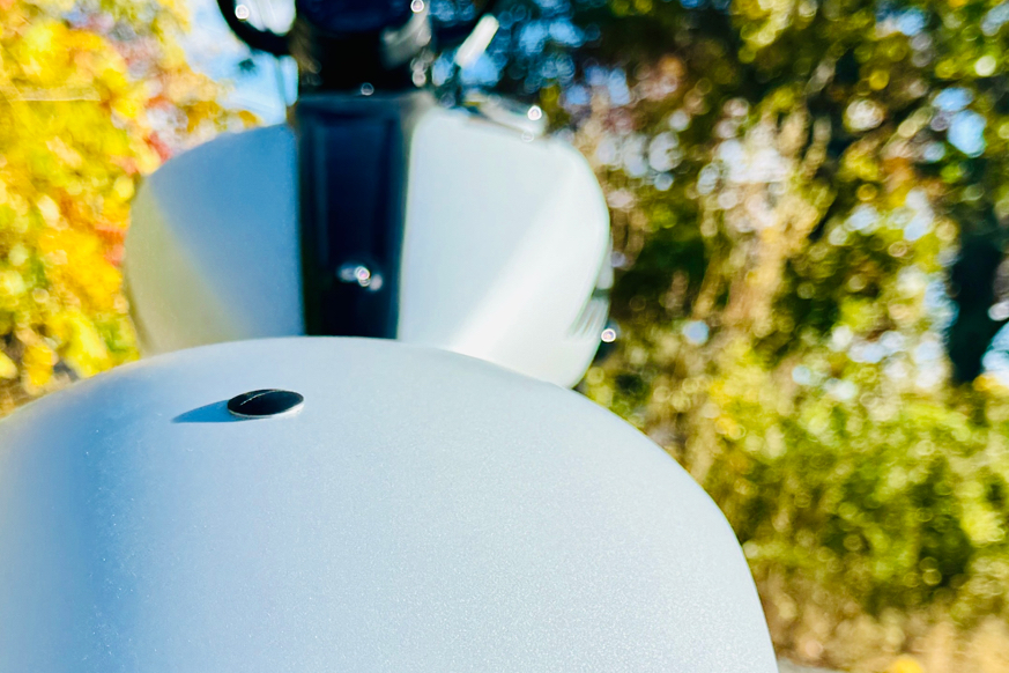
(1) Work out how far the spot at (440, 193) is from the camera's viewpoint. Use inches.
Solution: Roughly 42.8 inches
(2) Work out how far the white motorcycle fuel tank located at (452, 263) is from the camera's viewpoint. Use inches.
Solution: Roughly 41.8 inches
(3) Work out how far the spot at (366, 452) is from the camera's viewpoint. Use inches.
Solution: Roughly 29.0 inches
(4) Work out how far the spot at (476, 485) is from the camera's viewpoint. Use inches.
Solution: Roughly 28.8 inches
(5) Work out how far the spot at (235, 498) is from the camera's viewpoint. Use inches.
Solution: Roughly 28.2 inches
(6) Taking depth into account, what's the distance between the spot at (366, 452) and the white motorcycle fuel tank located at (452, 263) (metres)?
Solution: Roughly 0.352 metres
